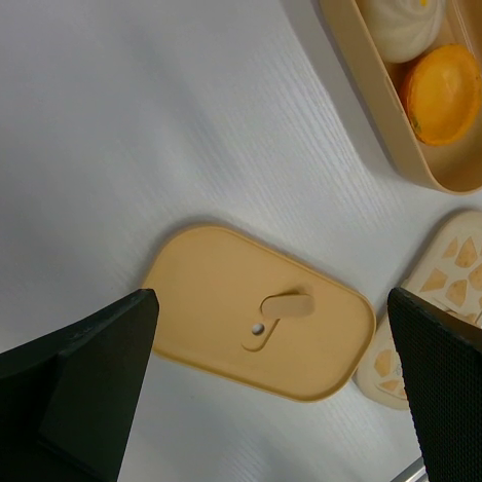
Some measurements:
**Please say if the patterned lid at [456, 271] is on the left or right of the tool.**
right

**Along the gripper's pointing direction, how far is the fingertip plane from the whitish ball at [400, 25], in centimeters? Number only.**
17.2

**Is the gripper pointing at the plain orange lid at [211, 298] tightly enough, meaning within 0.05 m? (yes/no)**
No.

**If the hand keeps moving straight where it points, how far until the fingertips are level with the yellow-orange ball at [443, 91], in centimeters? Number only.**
17.3

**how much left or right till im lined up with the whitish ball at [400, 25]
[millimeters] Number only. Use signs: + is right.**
+77

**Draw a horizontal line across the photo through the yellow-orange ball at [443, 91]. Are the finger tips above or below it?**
Below.

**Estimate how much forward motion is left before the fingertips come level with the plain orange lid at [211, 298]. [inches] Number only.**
2.8

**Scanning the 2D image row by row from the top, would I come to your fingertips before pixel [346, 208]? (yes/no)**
No.

